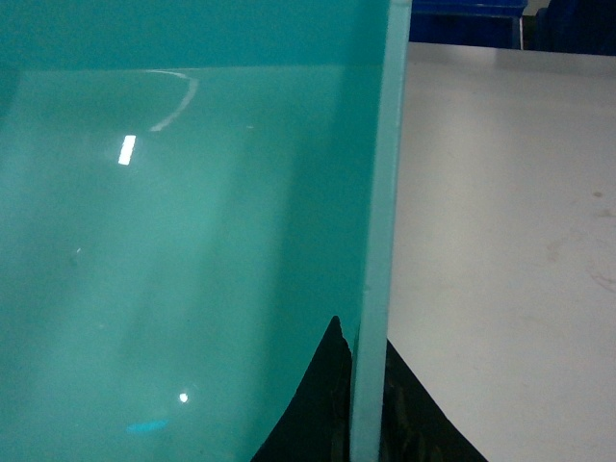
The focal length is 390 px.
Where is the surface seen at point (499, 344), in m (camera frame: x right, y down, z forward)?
(0.121, 0.069, 0.258)

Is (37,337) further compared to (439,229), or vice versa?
(439,229)

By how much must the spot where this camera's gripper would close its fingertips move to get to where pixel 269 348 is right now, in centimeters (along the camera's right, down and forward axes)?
(-2.8, 2.1, 5.6)

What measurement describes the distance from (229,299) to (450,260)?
180 millimetres

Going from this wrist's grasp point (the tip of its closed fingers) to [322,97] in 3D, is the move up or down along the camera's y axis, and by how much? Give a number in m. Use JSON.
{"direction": "up", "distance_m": 0.088}

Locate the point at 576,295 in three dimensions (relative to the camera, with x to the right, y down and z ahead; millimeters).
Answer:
(182, 38, 272)

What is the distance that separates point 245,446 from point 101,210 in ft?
0.42

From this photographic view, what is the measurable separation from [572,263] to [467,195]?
8.7cm

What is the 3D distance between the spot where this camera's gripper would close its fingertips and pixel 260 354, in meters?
0.07

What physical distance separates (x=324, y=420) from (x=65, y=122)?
20.9 centimetres

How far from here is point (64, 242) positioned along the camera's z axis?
18.7cm

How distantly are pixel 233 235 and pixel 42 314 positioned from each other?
0.10 m

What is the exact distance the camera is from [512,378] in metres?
0.25

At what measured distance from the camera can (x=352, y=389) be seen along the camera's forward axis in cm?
7.6

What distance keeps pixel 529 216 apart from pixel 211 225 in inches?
9.46

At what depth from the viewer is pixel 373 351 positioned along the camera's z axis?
0.257 ft

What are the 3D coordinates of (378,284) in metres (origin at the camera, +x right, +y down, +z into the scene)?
(0.013, 0.009, 0.079)

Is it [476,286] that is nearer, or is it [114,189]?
[114,189]

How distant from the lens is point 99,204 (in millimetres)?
187

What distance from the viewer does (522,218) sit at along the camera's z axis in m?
0.29

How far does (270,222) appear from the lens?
172 mm

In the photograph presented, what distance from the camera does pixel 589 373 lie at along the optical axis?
249 millimetres

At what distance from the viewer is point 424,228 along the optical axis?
30.0cm

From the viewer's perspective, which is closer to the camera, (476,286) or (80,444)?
(80,444)

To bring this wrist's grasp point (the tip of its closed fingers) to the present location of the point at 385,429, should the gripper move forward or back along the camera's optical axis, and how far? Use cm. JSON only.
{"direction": "back", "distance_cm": 3.1}
